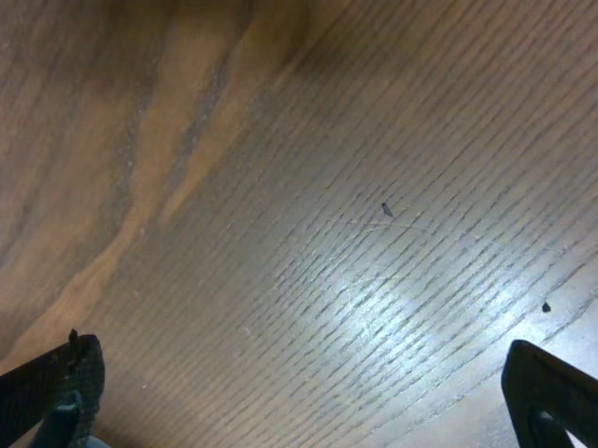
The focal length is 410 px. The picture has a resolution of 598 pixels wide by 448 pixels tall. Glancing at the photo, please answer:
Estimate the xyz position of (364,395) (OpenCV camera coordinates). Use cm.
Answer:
(3.3, 8.6, 20.2)

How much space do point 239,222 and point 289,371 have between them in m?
0.081

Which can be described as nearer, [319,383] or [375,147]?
[375,147]

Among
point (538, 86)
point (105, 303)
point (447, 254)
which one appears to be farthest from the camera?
point (105, 303)

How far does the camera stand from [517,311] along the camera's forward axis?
17.9 centimetres

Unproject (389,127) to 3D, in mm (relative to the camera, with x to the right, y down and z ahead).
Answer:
(35, -38, 157)

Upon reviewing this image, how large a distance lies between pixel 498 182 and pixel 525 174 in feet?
0.033

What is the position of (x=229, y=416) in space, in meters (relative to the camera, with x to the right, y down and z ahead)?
(-0.037, 0.102, 0.214)

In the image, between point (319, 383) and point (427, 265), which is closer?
point (427, 265)

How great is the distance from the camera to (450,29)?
14.3 cm

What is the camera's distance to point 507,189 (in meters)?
0.161

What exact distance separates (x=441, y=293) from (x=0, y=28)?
211 millimetres

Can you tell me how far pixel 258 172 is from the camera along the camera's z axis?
16.8cm

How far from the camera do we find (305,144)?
0.162 m

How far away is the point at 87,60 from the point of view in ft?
0.518

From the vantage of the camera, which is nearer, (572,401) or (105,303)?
(572,401)

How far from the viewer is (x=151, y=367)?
20.8 centimetres

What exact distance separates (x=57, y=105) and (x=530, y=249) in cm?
20.5

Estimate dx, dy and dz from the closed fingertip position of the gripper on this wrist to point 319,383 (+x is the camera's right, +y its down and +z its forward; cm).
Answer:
(1.0, 4.6, 10.7)

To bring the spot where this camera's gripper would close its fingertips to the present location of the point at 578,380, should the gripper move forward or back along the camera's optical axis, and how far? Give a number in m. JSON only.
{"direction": "back", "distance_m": 0.022}

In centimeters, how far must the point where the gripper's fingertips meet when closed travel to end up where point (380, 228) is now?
9.0

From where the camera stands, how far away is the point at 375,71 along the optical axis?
0.493 ft

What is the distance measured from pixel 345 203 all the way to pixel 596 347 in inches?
5.28

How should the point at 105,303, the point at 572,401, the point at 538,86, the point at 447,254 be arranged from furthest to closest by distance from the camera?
the point at 105,303 > the point at 447,254 > the point at 538,86 > the point at 572,401

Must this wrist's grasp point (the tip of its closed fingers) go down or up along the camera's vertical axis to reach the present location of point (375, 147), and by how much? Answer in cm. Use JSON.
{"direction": "up", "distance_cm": 6.5}

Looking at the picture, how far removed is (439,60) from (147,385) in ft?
0.676

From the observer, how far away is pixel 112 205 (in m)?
0.179
